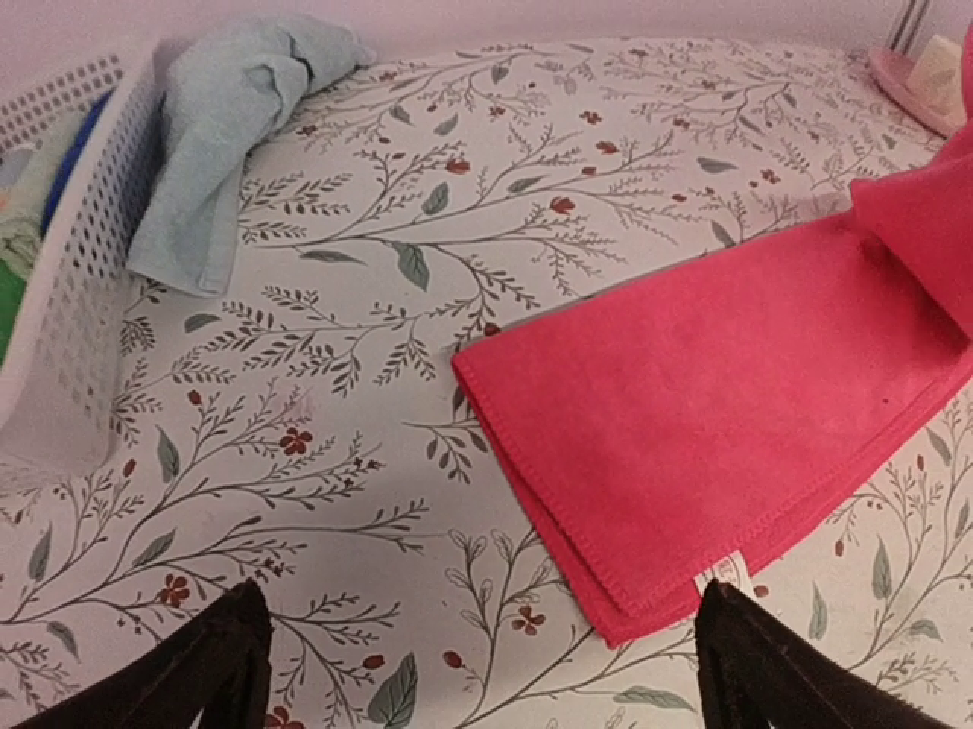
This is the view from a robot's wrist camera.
<question>If the pink towel seen at <680, 421> had to be moved to sit on the centre marker, should it go left or right?
A) right
B) left</question>
<answer>B</answer>
<question>Compared with the spot now at the image centre, does the pink towel seen at <680, 421> slip out of the picture earlier or later when the camera turns left?
A) later
B) earlier</question>
<answer>B</answer>
